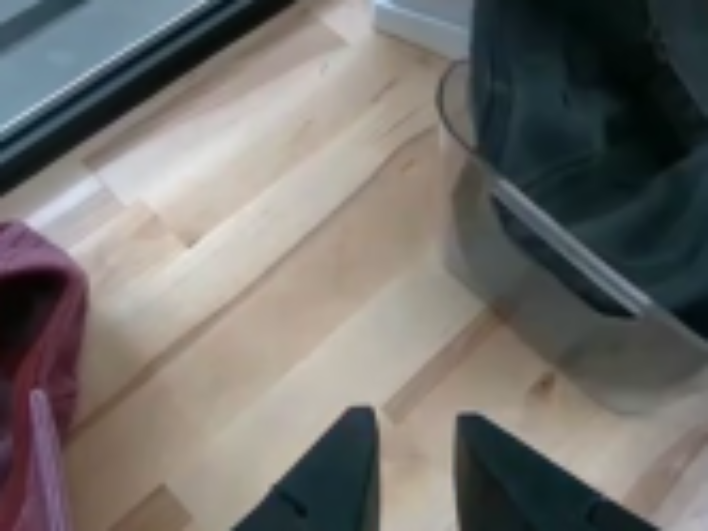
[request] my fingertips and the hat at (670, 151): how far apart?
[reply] 0.28 m.
